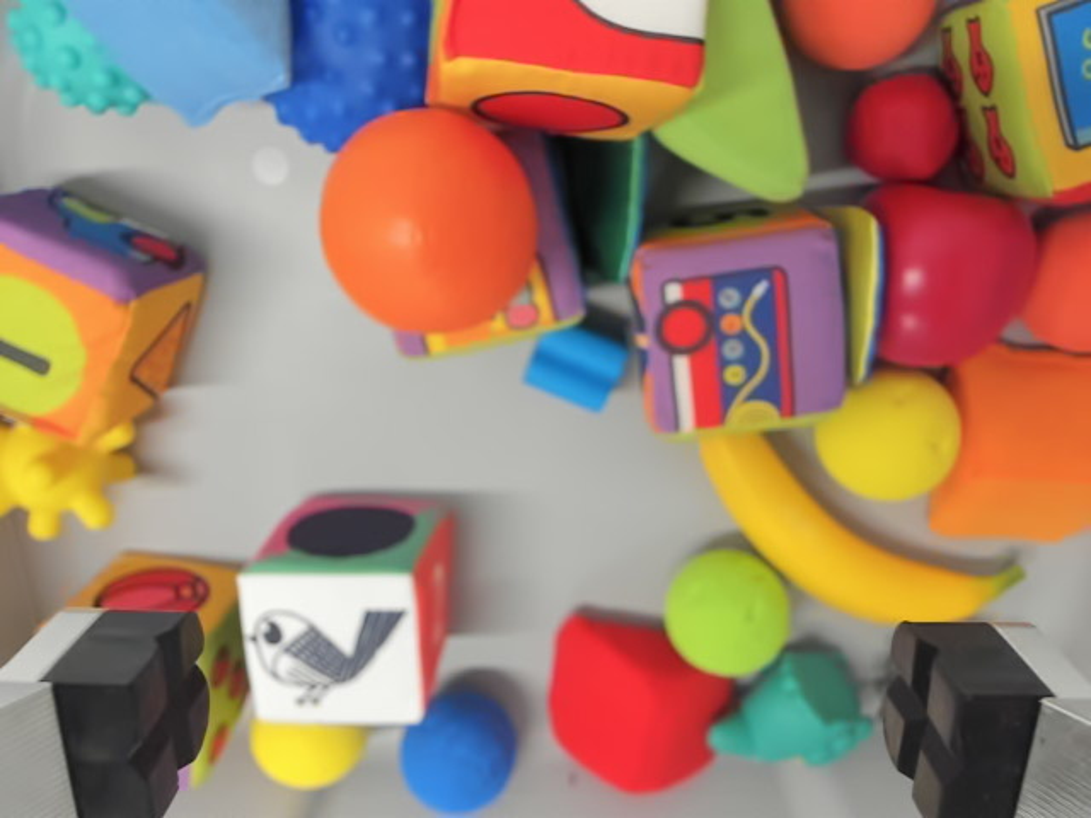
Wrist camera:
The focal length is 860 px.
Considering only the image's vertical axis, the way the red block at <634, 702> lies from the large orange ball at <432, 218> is down.
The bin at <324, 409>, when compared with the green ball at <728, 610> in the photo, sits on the left.
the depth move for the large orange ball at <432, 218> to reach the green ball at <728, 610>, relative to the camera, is farther
